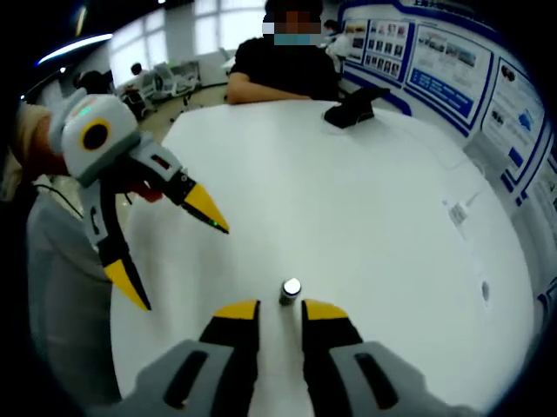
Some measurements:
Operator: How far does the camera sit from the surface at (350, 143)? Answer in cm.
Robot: I'd estimate 36.0 cm.
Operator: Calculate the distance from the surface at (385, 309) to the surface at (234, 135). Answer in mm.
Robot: I'd say 407 mm.
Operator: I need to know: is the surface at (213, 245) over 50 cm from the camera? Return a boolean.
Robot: False
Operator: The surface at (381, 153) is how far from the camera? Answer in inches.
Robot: It's about 13.8 in away.
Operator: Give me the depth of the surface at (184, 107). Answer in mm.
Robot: That's 2522 mm.
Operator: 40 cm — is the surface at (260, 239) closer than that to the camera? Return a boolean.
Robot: True
